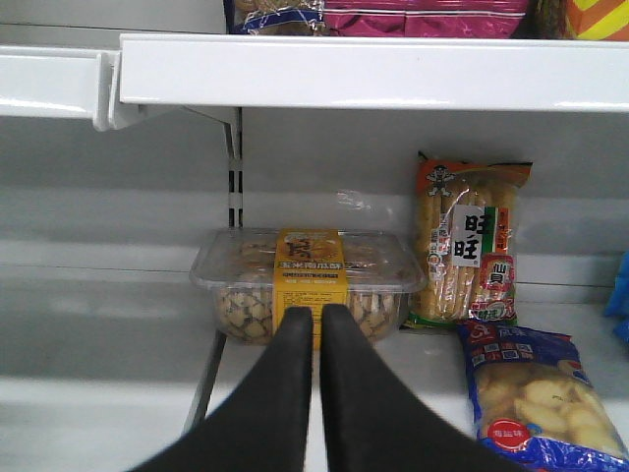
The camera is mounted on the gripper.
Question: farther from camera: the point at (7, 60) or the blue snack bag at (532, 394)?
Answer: The blue snack bag at (532, 394)

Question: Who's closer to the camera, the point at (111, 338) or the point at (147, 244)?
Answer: The point at (111, 338)

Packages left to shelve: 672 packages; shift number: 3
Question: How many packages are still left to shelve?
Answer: 672 packages

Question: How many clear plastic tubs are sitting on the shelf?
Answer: There is one clear plastic tub.

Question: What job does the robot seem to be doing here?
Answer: Possibly picking or stocking shelf snacks.

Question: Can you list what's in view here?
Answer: I can see white shelves, a clear plastic tub with a yellow label, a tall pack with a white label, a blue bag with a clear window, and parts of other colourful packages at the edges.

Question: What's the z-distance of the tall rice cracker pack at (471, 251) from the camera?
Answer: About 21.8 in

